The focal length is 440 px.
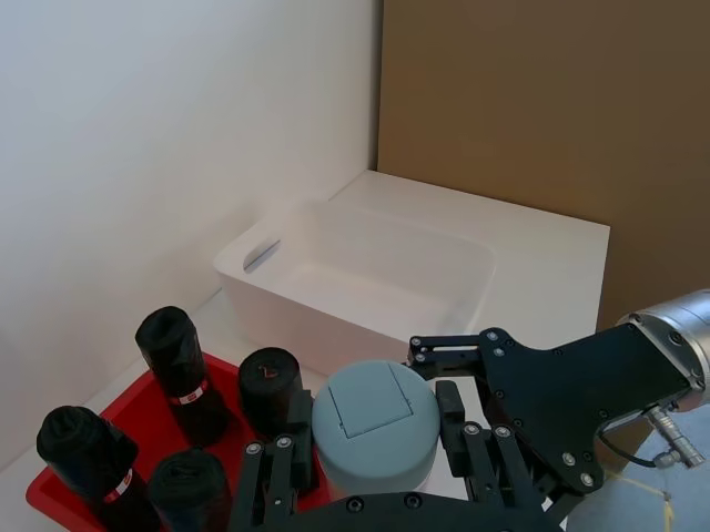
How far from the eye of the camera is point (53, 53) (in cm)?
36.6

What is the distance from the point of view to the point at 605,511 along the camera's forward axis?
3.168 feet

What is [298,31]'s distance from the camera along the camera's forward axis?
0.643 meters

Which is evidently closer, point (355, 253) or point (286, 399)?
point (286, 399)

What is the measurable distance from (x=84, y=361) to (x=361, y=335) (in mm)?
304

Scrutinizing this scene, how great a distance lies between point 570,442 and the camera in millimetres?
194

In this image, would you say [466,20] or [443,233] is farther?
[466,20]

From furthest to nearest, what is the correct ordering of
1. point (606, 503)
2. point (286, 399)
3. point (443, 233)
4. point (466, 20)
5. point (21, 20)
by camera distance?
point (606, 503), point (466, 20), point (443, 233), point (21, 20), point (286, 399)

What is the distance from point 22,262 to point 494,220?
69.5 cm

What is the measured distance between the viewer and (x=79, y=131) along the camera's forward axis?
15.79 inches

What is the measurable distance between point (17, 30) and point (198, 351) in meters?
0.291

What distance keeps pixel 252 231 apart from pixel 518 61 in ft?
1.735

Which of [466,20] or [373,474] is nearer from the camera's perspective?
[373,474]

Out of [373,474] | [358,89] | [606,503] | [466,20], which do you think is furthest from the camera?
[606,503]

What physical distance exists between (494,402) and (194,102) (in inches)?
18.43

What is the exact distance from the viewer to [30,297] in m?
0.401

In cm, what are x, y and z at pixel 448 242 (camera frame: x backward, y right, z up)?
(-55.4, 11.6, 2.3)

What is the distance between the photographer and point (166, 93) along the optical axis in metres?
0.473

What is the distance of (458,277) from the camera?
0.572 meters

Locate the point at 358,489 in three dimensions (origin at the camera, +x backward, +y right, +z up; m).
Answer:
(-0.161, 0.001, -0.085)

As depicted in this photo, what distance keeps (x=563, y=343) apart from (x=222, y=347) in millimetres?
438

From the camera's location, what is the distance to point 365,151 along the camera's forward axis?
0.953 m

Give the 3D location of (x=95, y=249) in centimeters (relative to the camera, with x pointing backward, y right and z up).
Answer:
(-44.8, -27.0, 1.1)
